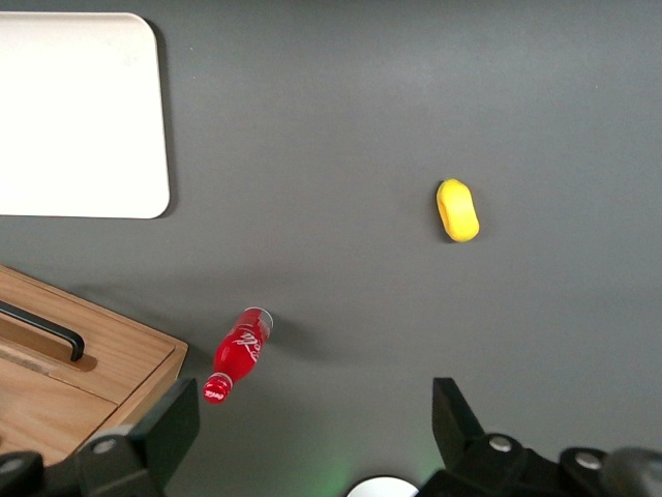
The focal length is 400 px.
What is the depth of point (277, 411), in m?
0.653
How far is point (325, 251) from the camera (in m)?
0.579
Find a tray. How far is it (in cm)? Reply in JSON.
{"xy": [78, 114], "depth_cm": 54.3}
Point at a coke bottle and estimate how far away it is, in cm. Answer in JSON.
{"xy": [238, 354], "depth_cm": 49.3}
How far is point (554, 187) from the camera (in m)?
0.541
